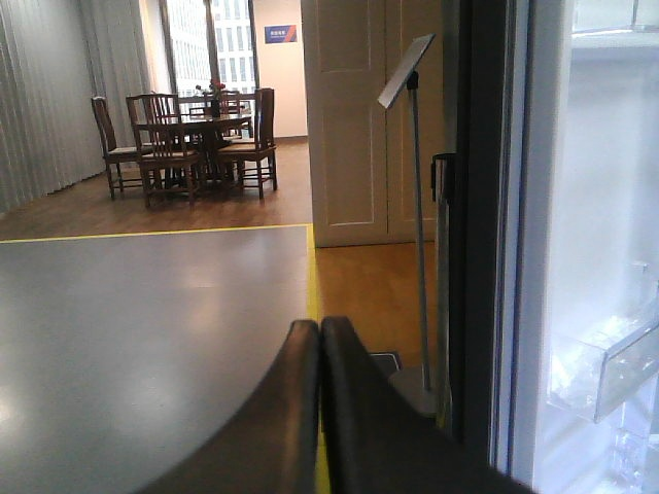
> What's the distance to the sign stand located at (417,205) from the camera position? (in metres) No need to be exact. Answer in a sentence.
From the viewpoint of this photo, the sign stand located at (417,205) is 1.57 m away.
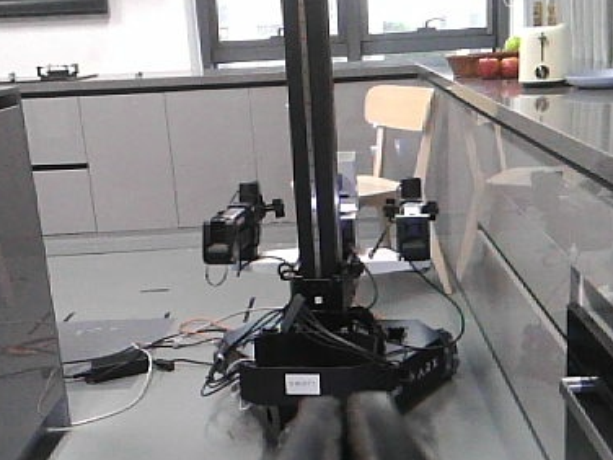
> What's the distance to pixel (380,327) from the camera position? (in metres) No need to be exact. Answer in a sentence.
From the viewpoint of this photo, pixel (380,327) is 2.30 m away.
